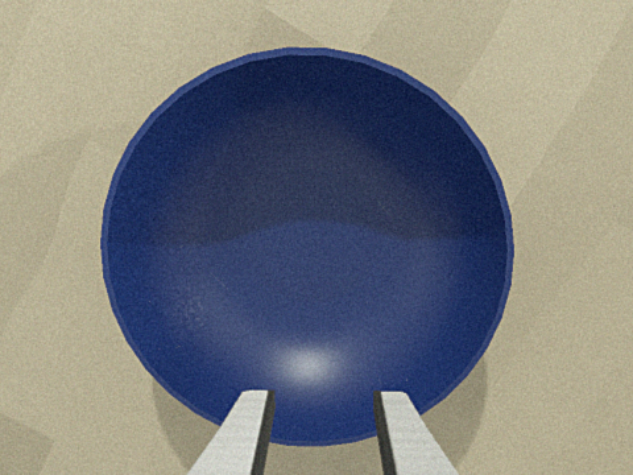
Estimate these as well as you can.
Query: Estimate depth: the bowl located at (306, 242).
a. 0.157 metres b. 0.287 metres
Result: b
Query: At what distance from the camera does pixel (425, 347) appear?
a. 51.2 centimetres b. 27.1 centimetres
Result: b
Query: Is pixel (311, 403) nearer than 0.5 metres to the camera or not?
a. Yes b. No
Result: a
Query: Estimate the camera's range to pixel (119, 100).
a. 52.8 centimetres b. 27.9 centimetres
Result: b
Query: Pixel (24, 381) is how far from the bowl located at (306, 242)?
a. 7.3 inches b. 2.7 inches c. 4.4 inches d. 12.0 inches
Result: a
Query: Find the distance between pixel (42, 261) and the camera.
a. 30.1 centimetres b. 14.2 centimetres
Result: a
